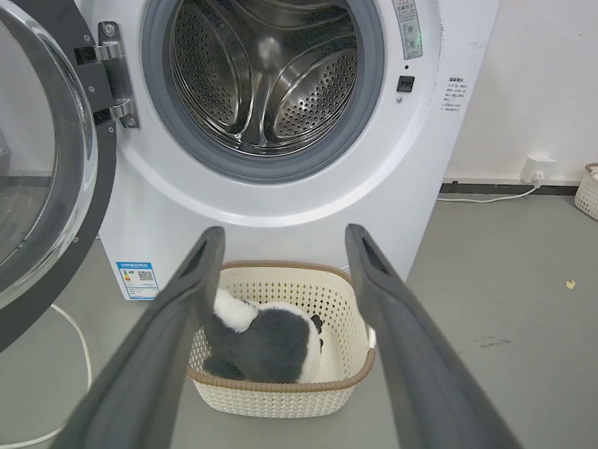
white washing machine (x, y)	<431, 156>
